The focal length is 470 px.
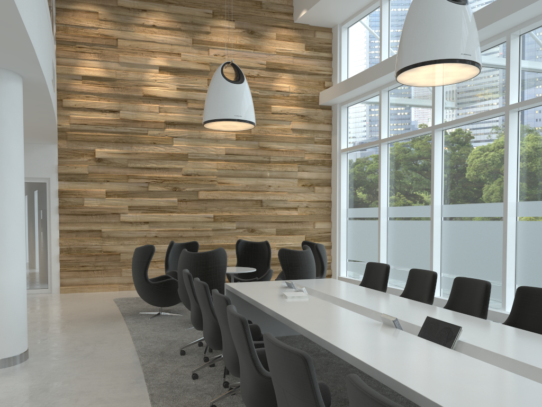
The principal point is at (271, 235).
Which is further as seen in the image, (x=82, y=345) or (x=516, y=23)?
(x=516, y=23)

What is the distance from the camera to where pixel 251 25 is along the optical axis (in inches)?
424

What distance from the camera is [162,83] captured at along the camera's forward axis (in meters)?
10.2

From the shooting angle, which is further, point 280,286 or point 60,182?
point 60,182

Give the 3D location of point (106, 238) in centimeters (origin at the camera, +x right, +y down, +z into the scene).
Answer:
(-351, 6, 1000)

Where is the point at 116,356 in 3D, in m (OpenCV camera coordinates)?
(-1.75, 1.36, 5.31)

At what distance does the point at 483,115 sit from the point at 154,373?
6.07 meters

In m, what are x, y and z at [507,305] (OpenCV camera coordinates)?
(3.50, 1.02, 6.93)

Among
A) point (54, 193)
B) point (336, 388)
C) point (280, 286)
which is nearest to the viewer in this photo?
point (336, 388)

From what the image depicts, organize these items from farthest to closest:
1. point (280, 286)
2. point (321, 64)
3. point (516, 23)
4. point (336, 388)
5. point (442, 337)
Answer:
point (321, 64), point (516, 23), point (280, 286), point (336, 388), point (442, 337)

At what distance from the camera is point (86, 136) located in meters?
9.81

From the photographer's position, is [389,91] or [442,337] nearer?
[442,337]

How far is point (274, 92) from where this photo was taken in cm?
1098

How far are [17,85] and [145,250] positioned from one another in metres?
2.97

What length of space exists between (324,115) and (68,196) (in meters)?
6.07

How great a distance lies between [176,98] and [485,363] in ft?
30.0

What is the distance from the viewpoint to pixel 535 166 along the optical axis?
260 inches

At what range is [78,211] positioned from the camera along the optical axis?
9812mm

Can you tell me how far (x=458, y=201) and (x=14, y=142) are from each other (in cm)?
666

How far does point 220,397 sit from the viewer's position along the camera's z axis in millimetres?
3755

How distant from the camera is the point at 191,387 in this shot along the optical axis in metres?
4.29

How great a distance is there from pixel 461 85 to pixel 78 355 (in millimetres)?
7136

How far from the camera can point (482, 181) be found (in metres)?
7.51
